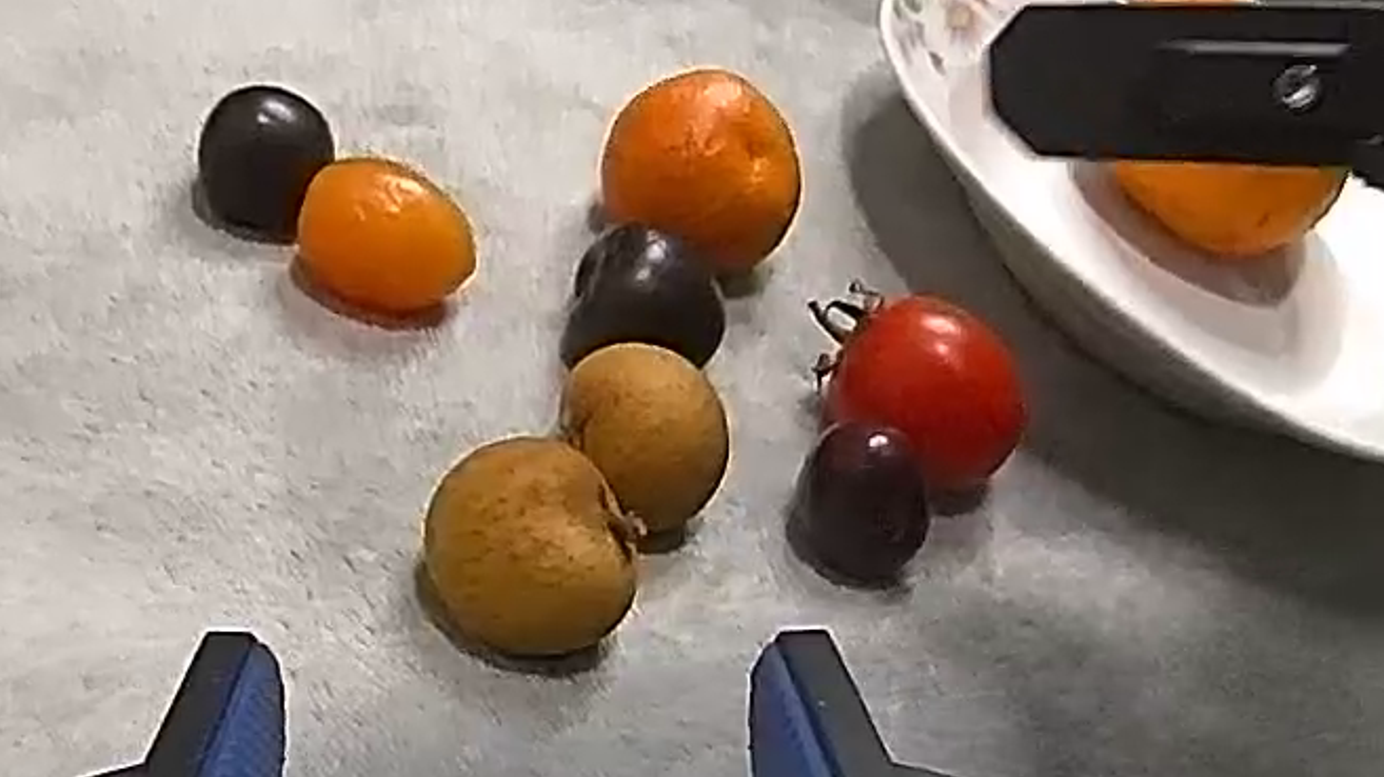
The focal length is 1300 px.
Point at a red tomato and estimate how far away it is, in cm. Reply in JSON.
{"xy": [923, 371], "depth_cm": 20.4}
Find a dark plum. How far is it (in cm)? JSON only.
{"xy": [255, 154], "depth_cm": 20.7}
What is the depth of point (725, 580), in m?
0.186
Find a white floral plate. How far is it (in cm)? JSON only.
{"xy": [1345, 344], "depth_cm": 27.9}
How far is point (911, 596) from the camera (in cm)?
19.2
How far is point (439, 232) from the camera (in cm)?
20.4
